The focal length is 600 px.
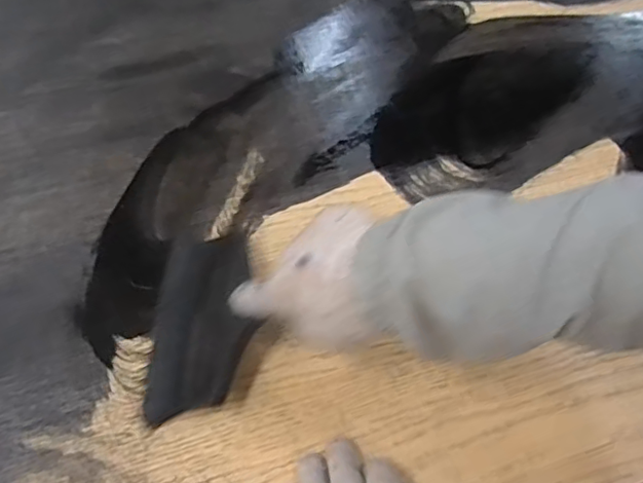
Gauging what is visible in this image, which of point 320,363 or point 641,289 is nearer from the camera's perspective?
point 641,289

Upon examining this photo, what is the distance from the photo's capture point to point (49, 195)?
0.60 m

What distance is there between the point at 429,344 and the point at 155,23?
1.797 ft

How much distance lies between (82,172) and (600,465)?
0.56 meters

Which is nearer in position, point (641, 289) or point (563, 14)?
point (641, 289)

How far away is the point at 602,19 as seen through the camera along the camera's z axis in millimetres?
768

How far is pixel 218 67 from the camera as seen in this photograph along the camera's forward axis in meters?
0.70

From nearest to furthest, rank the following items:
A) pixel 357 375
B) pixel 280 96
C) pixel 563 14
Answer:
pixel 357 375 → pixel 280 96 → pixel 563 14

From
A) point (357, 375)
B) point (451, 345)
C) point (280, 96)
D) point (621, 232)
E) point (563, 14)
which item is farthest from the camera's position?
point (563, 14)

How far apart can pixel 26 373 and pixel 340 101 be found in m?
0.42

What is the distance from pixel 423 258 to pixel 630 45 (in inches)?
21.82

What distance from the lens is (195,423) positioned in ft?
1.65

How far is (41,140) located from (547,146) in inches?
21.70

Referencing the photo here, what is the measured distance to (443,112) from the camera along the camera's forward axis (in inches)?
26.61

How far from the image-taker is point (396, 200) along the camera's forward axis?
62.0cm

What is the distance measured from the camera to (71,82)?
67.8 centimetres

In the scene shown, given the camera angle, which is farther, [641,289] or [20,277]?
[20,277]

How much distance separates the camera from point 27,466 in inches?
18.93

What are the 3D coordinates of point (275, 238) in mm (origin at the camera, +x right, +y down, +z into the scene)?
(-45, -3, 588)

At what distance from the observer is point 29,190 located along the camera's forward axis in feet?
1.98

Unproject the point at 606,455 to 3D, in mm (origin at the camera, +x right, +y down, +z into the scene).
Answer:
(241, 181, 509)

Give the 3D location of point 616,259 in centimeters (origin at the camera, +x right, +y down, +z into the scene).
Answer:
(16.6, 1.0, 33.8)

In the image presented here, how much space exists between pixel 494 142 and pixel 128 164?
15.54 inches
